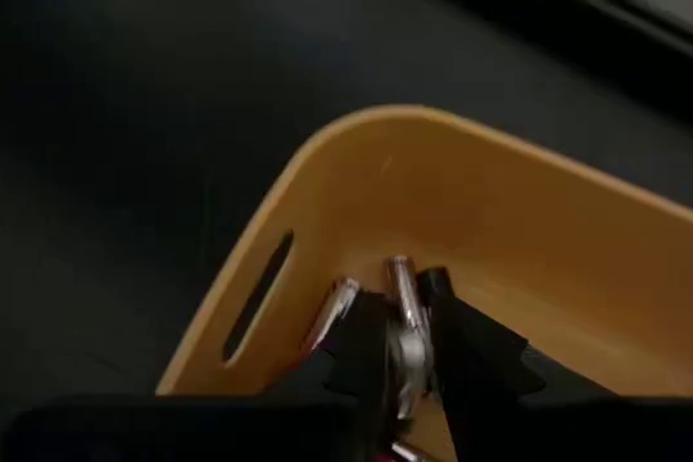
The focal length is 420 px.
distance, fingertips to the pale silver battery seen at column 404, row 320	1.2 centimeters
